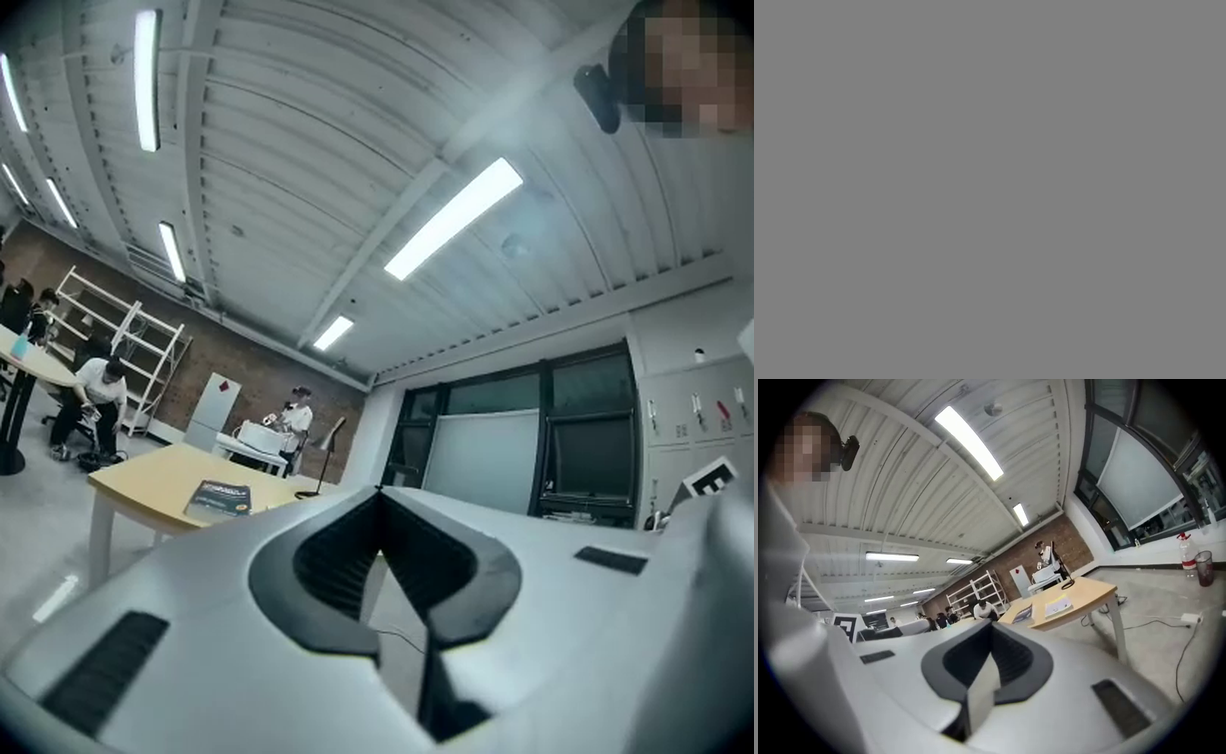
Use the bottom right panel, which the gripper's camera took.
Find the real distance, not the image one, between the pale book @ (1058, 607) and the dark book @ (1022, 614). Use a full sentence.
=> The straight-line distance between the pale book @ (1058, 607) and the dark book @ (1022, 614) is 0.27 m.
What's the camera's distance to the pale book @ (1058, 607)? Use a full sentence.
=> The camera sees the pale book @ (1058, 607) at a depth of 0.63 m.
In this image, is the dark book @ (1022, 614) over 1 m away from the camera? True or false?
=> false
